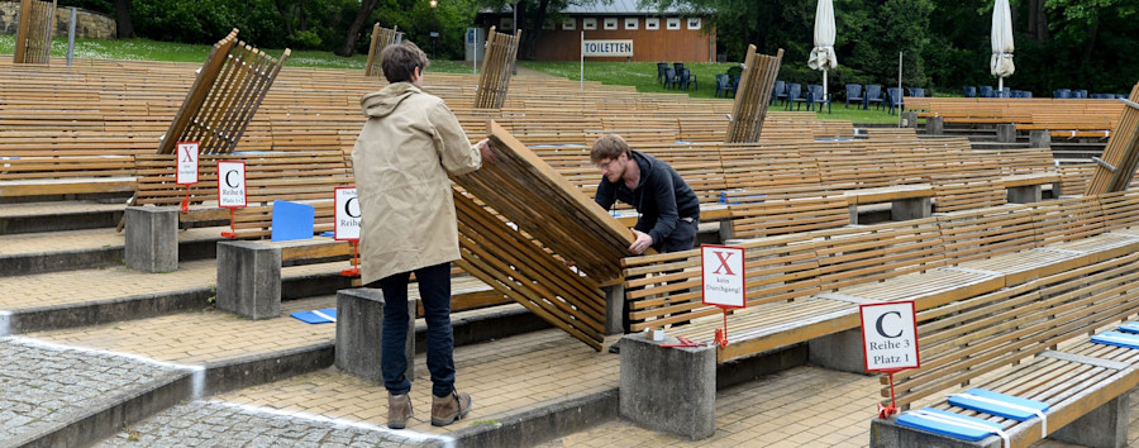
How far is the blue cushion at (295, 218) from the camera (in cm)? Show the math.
Endpoints: (271, 221), (314, 221)
Physical size ~ 28.6 cm
Apparent size = 314 - 271 = 43 px
Focal length ~ 1120 px
Depth = focal length * physical size / apparent size = 1120 * 28.6 / 43 = 744.9 cm
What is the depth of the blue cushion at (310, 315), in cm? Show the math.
Endpoints: (290, 316), (336, 312)
Physical size ~ 30.2 cm
Apparent size = sqrt((336 - 290)**2 + (316 - 312)**2) = 46 px
Depth = focal length * physical size / apparent size = 1120 * 30.2 / 46 = 735.3 cm
